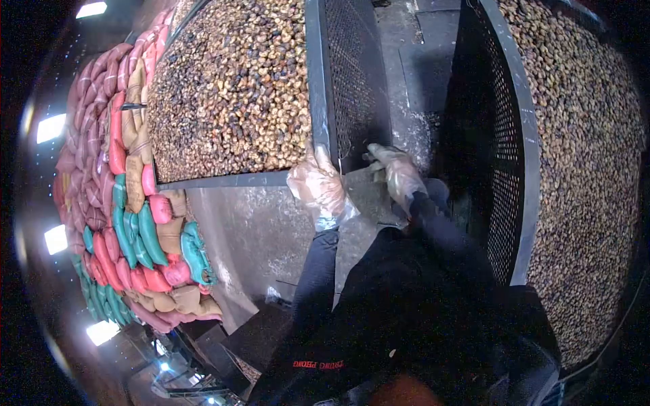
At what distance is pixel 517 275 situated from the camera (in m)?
0.307

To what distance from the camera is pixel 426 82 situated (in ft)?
3.453

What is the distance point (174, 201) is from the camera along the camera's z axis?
7.836 feet

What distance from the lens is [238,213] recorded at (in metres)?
2.115

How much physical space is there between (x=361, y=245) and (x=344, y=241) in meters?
0.137

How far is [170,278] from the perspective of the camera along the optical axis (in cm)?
232.3

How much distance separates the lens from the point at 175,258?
8.048ft

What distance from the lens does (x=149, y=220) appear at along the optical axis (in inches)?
78.70

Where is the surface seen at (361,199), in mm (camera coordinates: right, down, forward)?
(163, 14, 1433)

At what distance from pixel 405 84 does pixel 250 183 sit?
1103mm

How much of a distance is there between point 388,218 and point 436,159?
1.735ft

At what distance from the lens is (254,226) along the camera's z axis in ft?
6.649

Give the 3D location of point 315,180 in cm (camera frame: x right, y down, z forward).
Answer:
(-4.5, -3.3, 40.6)

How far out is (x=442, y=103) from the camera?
3.466ft

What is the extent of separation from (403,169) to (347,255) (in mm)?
1261

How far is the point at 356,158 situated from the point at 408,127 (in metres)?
0.801

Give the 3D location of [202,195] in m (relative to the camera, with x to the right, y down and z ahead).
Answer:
(-1.885, -0.035, 2.448)
